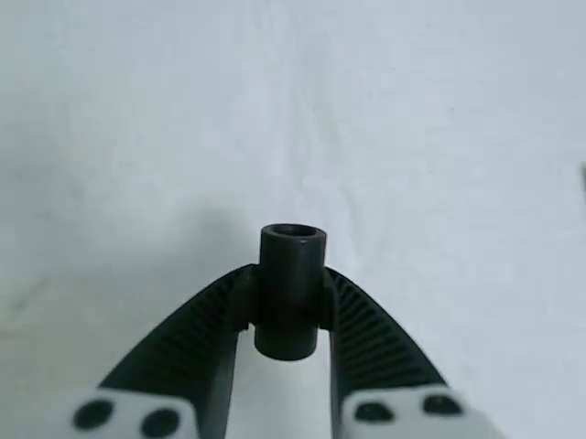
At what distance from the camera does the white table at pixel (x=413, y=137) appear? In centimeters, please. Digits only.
18
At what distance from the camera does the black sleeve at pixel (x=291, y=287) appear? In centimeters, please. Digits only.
12
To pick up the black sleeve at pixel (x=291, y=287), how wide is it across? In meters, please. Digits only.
0.02
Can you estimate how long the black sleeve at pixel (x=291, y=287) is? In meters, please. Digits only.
0.04
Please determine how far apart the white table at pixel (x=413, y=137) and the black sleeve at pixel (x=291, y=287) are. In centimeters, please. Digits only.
10
